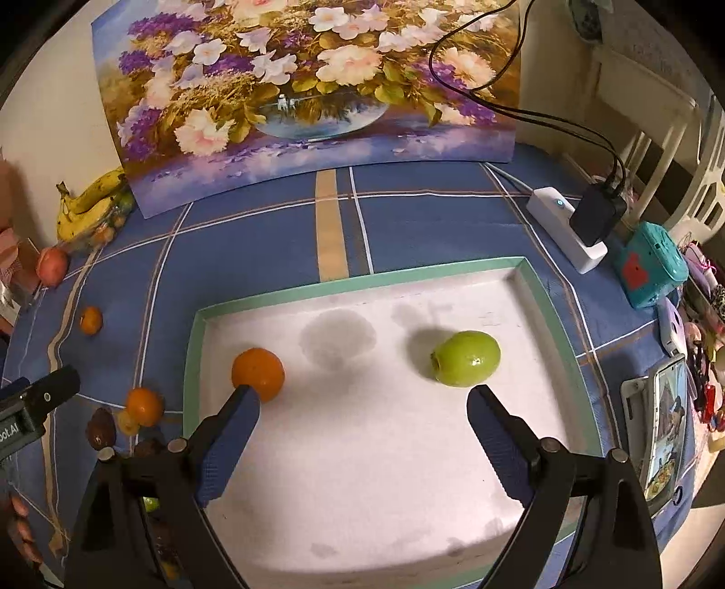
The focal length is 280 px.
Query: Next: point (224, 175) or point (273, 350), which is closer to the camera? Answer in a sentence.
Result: Point (224, 175) and point (273, 350) differ in depth, and the closer of them is point (273, 350).
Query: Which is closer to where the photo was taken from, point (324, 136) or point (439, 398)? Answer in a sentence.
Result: Between point (324, 136) and point (439, 398), the lens is nearest to point (439, 398).
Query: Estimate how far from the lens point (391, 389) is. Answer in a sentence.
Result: Point (391, 389) is at a depth of 19.4 centimeters.
